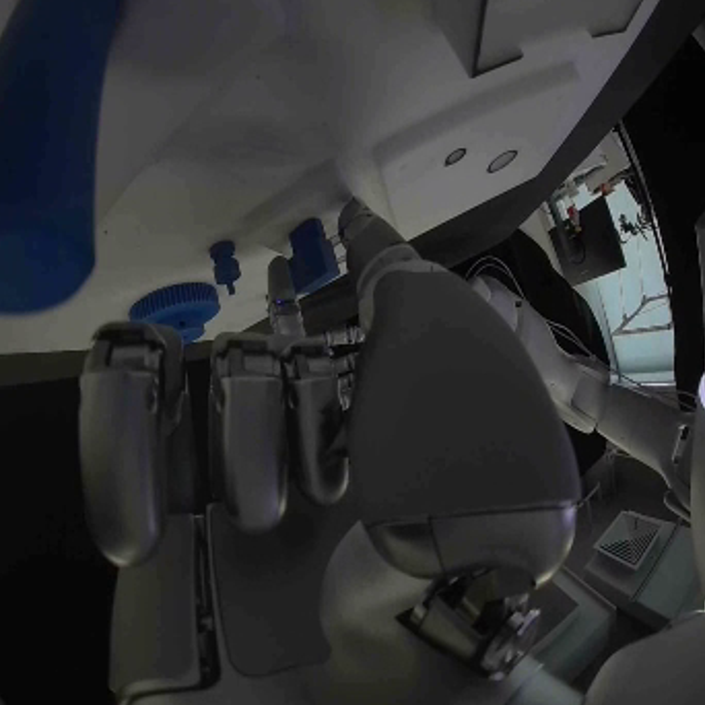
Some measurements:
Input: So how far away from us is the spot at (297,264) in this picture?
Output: Somewhere near 13.5 centimetres.
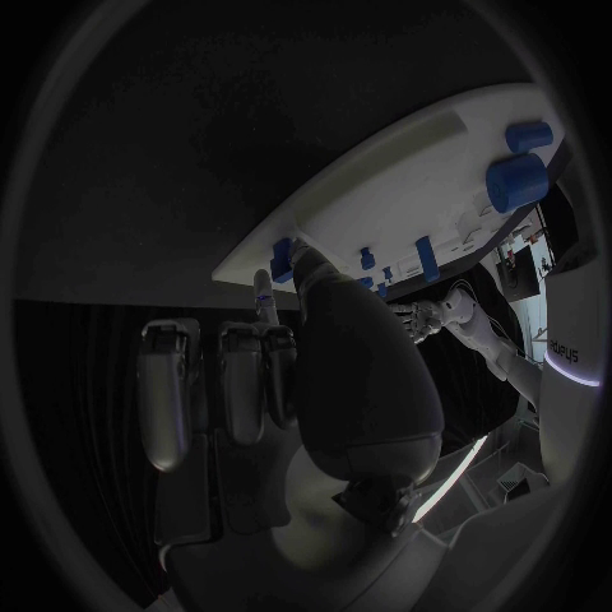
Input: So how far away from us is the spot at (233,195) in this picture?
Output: Somewhere near 9.4 centimetres.
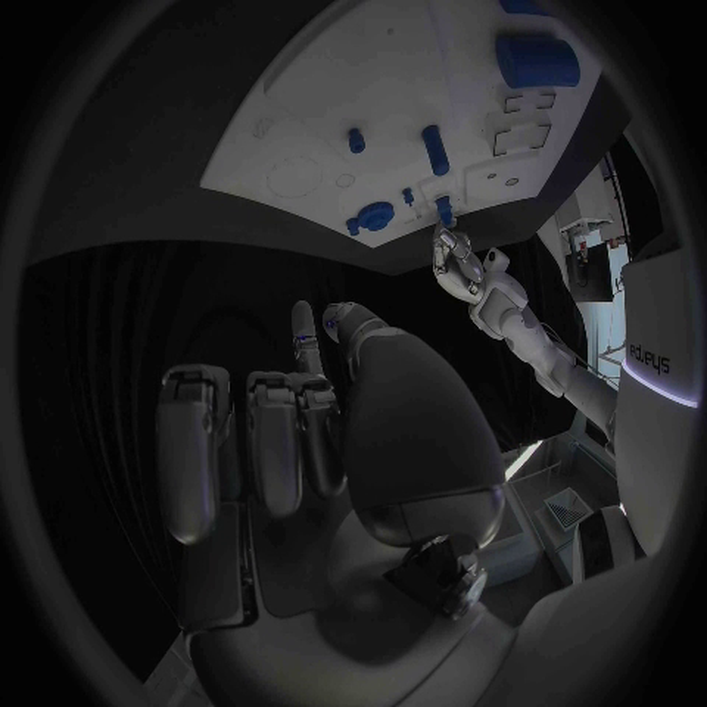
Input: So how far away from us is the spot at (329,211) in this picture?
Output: Somewhere near 26.8 centimetres.
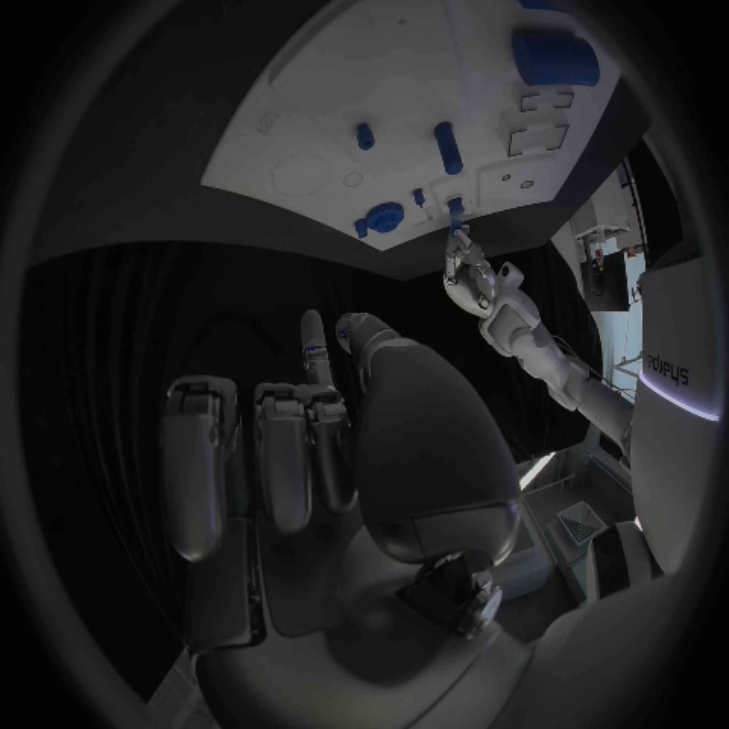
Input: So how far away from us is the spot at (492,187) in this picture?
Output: Somewhere near 21.9 centimetres.
